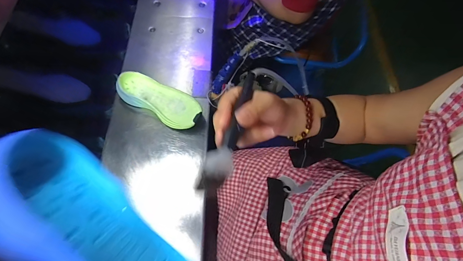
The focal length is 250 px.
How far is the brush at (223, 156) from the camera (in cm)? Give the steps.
Edges: (248, 73), (213, 187)
Physical span across the view ≈ 12.6 cm
Span in the image = √((248 − 213)² + (187 − 73)²) = 119 px
Depth = focal length × physical span ÷ span in the image = 250 × 12.6 ÷ 119 = 26.5 cm
